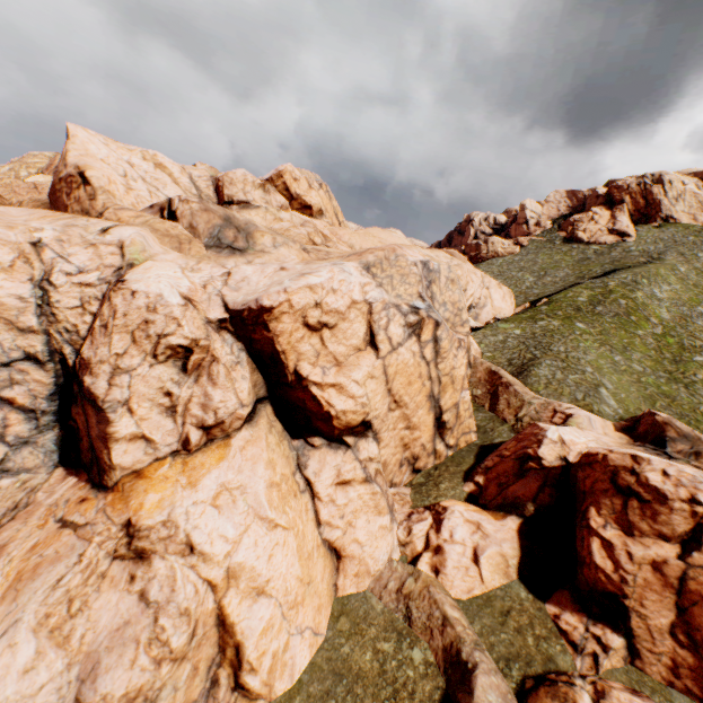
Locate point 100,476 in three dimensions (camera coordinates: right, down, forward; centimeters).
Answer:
(-1187, 593, 1713)

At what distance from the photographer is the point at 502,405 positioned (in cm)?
3119

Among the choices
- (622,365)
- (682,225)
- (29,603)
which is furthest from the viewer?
(682,225)

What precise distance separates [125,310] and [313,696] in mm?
18636

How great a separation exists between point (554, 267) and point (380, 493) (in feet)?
220

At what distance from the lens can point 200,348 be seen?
59.7ft

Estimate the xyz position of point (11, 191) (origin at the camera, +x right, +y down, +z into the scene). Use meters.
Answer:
(-63.33, -29.87, 67.74)

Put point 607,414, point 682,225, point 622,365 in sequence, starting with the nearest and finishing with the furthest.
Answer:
point 607,414
point 622,365
point 682,225

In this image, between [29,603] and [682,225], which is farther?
[682,225]

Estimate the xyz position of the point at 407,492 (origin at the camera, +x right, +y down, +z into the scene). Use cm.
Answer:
(377, 943, 2408)

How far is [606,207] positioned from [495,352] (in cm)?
6394

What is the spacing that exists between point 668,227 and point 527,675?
88.9 metres

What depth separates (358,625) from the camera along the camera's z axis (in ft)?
53.0

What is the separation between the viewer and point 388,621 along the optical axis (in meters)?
16.3

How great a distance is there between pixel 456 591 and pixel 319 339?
46.9 ft

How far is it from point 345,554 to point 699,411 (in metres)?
33.8

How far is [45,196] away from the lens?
36146 mm

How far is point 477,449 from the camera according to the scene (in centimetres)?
2780

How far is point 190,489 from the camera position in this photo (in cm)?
1560

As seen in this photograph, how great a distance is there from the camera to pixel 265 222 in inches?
1273

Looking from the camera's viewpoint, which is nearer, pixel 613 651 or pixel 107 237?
pixel 613 651

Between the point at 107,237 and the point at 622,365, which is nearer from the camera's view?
the point at 107,237

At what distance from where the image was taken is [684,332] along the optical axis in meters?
42.0
